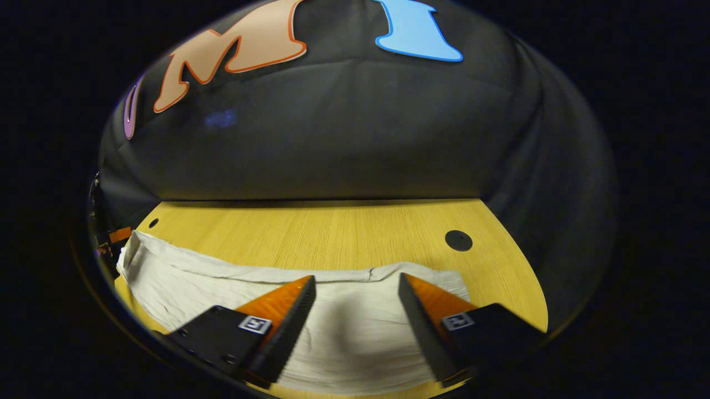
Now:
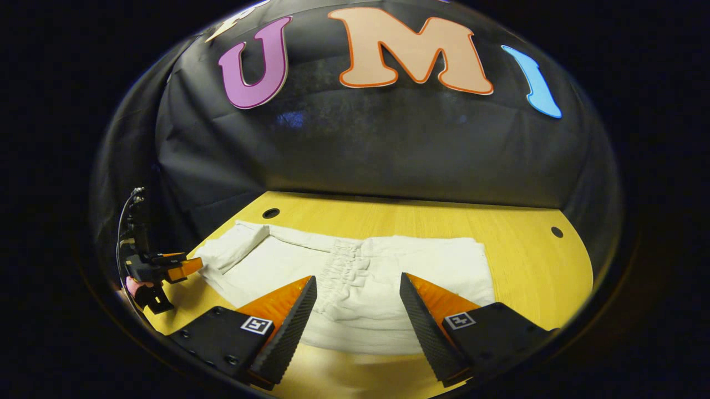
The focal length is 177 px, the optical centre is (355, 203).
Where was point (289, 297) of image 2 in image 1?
on the gripper
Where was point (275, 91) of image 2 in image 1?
out of view
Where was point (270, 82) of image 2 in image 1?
out of view
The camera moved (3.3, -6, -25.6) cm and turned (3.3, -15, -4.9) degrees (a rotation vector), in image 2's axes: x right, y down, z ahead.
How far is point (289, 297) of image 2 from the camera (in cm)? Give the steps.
In image 1: it moves with the camera, so can't triangulate
Depth by eye ≈ 10.4 cm
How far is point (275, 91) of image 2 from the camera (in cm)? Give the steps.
In image 1: out of view, so can't triangulate
Depth by eye ≈ 33.4 cm
